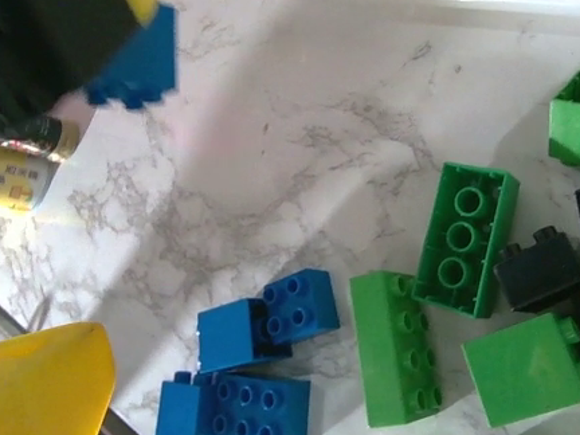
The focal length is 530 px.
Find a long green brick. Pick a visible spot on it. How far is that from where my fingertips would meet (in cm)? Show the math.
Where the fingertips would meet: pixel (372, 354), depth ~ 9.3 cm
Long green brick: pixel (469, 230), depth ~ 23.9 cm
Forward = object depth - fingertip depth = 23.9 - 9.3 = 14.6 cm
Right of the fingertips ~ 4.5 cm
Down from the fingertips ~ 0.0 cm
Straight-line distance = sqrt(forward**2 + right**2 + down**2) = sqrt(14.6**2 + 4.5**2 + 0.0**2) = 15.3 cm
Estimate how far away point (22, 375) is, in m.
0.072
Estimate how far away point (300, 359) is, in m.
0.286
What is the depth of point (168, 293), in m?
0.354
